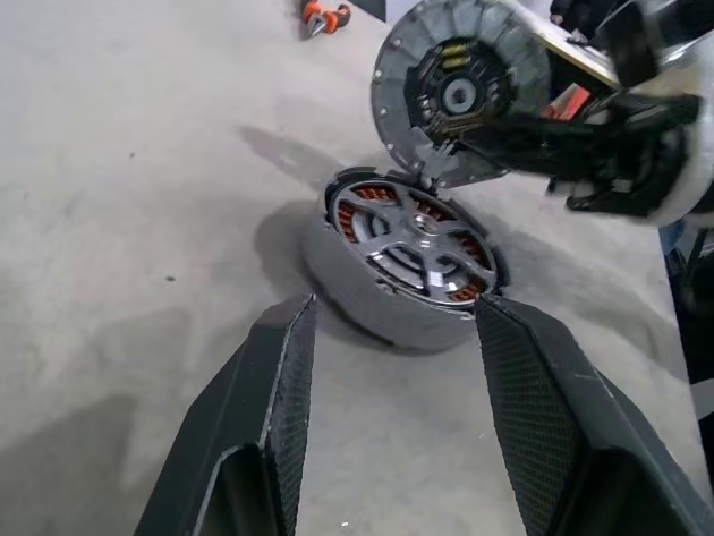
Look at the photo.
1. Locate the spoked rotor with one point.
<425, 239>
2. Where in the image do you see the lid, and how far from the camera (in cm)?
<461, 90>, 23cm
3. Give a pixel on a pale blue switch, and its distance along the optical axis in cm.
no pale blue switch in view
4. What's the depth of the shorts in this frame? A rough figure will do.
not found
